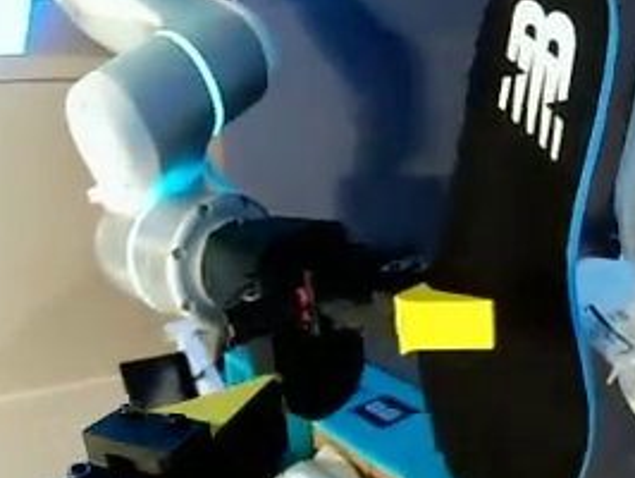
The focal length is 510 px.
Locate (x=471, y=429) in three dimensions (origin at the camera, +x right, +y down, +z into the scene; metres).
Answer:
(0.066, 0.089, 0.215)

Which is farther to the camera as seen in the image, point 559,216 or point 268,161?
point 268,161

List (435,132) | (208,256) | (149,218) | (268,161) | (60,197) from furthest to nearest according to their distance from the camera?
(60,197)
(268,161)
(435,132)
(149,218)
(208,256)

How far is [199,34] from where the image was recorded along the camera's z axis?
365mm

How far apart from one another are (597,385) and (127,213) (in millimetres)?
427

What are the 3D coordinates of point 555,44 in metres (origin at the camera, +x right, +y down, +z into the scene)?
(0.082, -0.070, 0.156)

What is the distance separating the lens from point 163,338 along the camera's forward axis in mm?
2587

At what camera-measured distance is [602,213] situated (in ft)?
1.202

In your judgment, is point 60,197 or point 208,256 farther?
point 60,197

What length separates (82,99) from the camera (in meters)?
0.338

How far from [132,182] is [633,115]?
1.167 ft

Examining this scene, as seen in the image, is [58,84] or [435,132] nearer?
[435,132]

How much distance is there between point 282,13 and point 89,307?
2007mm

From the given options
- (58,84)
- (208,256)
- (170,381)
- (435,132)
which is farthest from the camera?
(58,84)

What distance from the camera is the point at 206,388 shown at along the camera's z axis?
1.401 meters

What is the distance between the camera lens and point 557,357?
17.0 cm

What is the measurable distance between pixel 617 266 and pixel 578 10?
168 millimetres

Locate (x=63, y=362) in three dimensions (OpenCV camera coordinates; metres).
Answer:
(-1.337, 0.624, 2.303)

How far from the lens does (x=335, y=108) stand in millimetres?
658

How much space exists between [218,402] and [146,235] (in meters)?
0.282

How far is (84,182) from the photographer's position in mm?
2108

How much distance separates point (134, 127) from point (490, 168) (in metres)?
0.258

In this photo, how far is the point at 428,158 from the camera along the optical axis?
0.528 m
